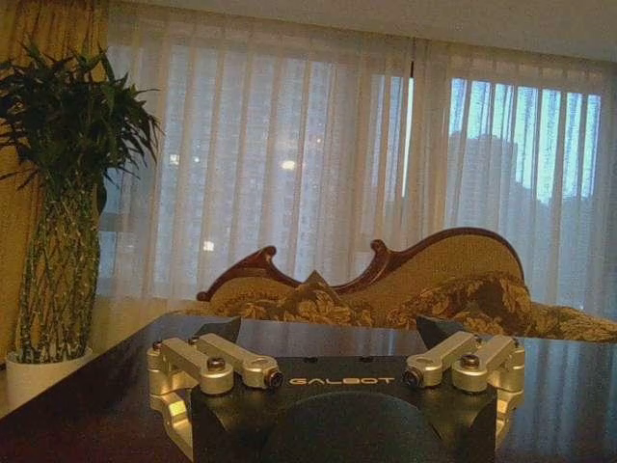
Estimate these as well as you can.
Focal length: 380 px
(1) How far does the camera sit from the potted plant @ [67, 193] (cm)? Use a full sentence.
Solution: From where the picture was taken, the potted plant @ [67, 193] is about 165.5 cm away.
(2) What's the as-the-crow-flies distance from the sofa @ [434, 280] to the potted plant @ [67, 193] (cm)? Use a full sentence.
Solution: Measured in 3D, the distance from the sofa @ [434, 280] to the potted plant @ [67, 193] is 171.8 cm.
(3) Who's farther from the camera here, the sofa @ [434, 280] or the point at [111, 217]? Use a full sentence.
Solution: Between the sofa @ [434, 280] and the point at [111, 217], the one lying at greater depth is the point at [111, 217].
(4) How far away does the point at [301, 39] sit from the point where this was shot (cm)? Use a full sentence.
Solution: The range from the camera to the point at [301, 39] is 248.8 cm.
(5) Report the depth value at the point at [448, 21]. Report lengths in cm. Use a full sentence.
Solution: Relative to the camera, the point at [448, 21] sits at a depth of 215.0 cm.
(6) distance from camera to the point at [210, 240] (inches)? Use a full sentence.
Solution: In camera coordinates, the point at [210, 240] has a depth of 96.7 in.
